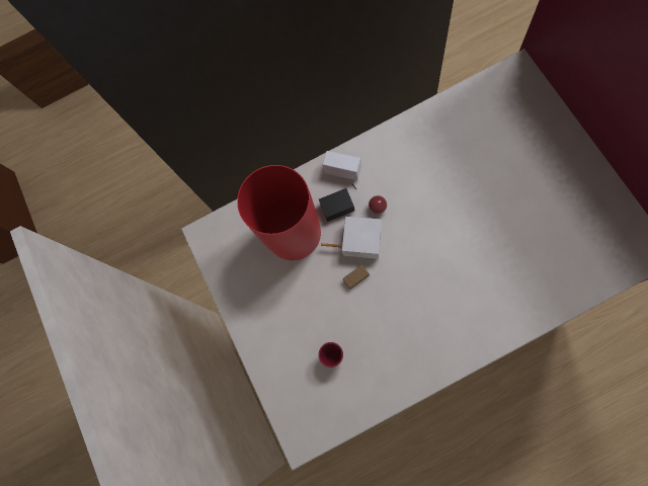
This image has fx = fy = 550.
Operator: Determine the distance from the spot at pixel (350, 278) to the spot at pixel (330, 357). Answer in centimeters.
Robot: 16.6
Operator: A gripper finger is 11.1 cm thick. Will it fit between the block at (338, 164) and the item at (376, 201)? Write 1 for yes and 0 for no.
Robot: 0
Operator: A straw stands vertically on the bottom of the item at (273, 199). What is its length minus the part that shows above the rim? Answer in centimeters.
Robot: 22.0
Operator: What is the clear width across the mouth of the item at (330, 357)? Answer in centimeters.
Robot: 4.3
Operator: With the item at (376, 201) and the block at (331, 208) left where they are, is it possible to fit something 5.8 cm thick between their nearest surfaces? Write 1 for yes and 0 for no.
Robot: 0
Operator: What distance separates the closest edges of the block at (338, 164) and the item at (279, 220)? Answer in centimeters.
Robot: 9.1
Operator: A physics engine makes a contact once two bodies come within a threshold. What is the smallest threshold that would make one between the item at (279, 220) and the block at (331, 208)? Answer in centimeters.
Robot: 1.6
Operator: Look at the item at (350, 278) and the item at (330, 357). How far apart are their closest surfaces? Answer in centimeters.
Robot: 12.0
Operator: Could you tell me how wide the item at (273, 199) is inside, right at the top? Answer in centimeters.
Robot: 12.8
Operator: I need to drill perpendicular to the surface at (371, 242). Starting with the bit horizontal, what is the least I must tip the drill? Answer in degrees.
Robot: 90
